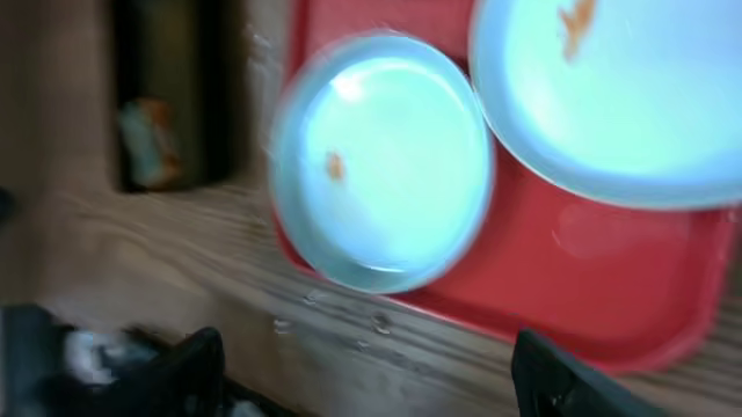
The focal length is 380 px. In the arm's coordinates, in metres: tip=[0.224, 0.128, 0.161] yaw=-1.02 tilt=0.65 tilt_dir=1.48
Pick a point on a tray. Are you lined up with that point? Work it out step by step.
Tray: pixel (588, 271)
Spot straight below the gripper: (508, 248)
Error right in the picture ≈ 0.044 m
Error up in the picture ≈ -0.010 m
Picture right, in the arm's axes = (cos(yaw), sin(yaw)) = (cos(-1.02), sin(-1.02)) = (0.523, -0.852)
Picture up, in the arm's axes = (-sin(yaw), cos(yaw)) = (0.852, 0.523)
Move = error right * picture right + error up * picture up = 0.044 * (0.523, -0.852) + (-0.010) * (0.852, 0.523) = (0.014, -0.043) m
Target = tip + move = (0.224, 0.128) + (0.014, -0.043) = (0.238, 0.085) m
Distance to move = sqrt(0.014^2 + (-0.043)^2) = 0.045 m
Lined up (within 0.02 m)? 0.045 >= 0.02, so no
